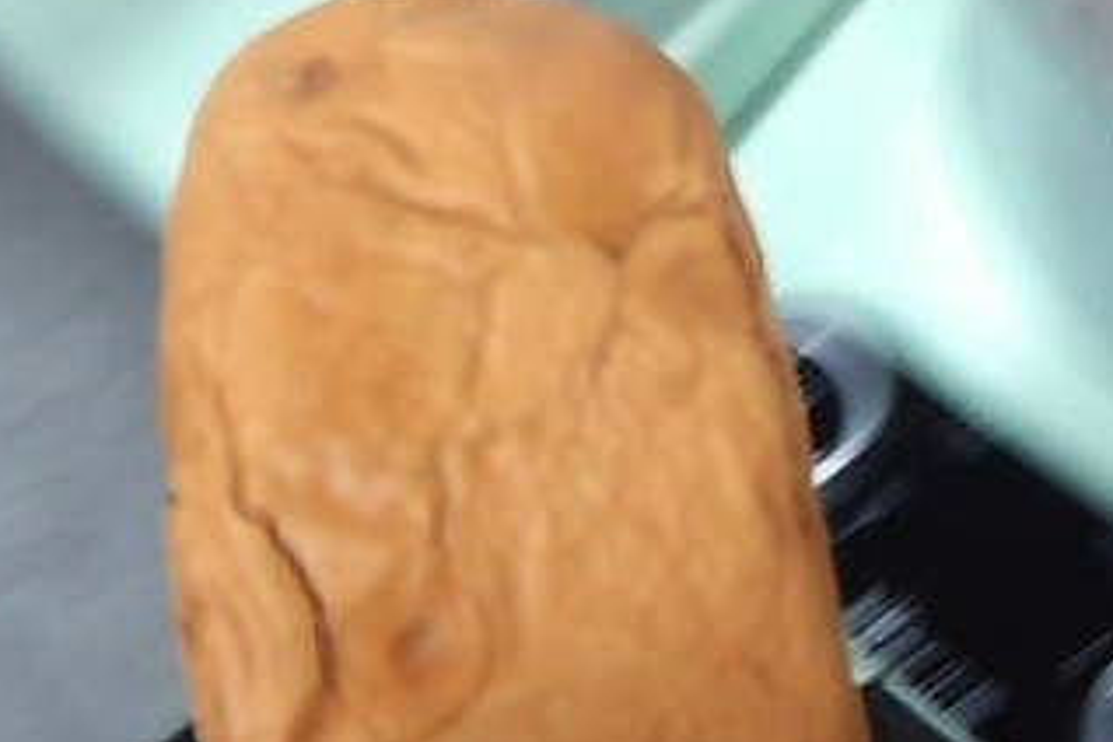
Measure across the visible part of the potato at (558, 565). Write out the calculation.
Physical size ≈ 4.4 cm
Opposite edges: (181, 623), (825, 525)
Size in the image = √((825 − 181)² + (623 − 525)²) = 651 px
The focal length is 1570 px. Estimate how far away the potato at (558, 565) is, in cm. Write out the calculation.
Depth = focal length × physical size / size in the image = 1570 × 4.4 / 651 = 10.6 cm
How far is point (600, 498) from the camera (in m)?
0.102
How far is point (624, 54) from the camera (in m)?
0.119
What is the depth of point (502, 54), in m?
0.117
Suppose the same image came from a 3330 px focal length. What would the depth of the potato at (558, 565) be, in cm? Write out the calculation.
Depth = focal length × physical size / size in the image = 3330 × 4.4 / 651 = 22.5 cm
